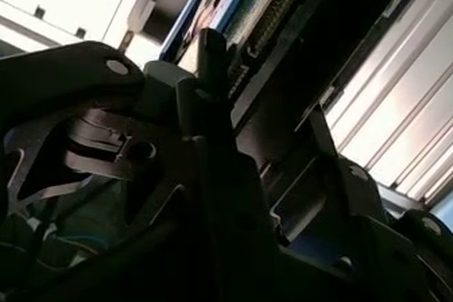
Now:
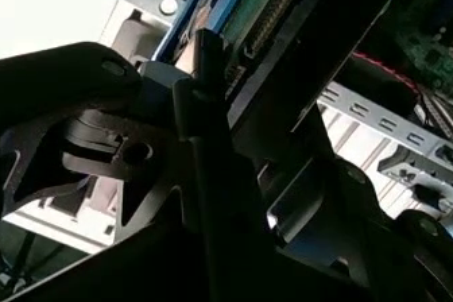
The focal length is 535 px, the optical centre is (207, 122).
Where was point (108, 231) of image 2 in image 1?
hidden
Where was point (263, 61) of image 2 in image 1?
moved
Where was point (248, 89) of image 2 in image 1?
moved
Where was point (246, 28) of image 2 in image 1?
moved
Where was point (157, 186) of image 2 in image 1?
on the gripper
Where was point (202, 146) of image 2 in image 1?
on the gripper
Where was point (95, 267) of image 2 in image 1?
on the gripper
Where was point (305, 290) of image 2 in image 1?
on the gripper
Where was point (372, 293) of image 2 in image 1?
on the gripper
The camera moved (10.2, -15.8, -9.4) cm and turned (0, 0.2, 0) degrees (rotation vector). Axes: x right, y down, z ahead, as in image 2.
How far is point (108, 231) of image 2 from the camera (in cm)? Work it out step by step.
Same point in image 1: hidden, so can't triangulate
Estimated depth: about 61.5 cm
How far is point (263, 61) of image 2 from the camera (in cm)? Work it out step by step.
Same point in image 1: it moved, so can't triangulate
Estimated depth: about 13.2 cm
